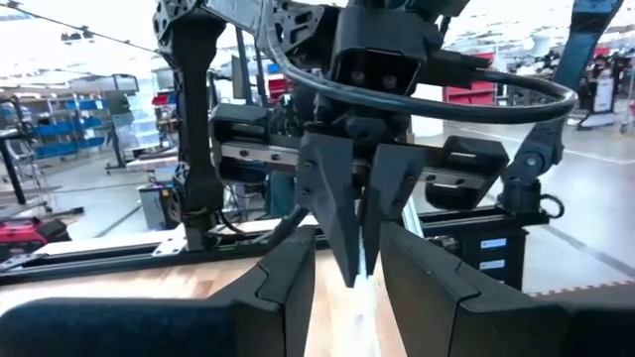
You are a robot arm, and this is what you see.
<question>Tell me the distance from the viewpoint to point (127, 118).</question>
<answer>164.0 inches.</answer>
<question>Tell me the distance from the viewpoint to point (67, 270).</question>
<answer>22.3 inches.</answer>
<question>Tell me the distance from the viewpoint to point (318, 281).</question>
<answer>19.0 inches.</answer>
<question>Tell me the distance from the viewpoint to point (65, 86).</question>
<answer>168.1 inches.</answer>
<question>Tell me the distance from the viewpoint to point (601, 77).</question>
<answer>161.2 inches.</answer>
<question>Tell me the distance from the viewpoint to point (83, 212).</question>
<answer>144.3 inches.</answer>
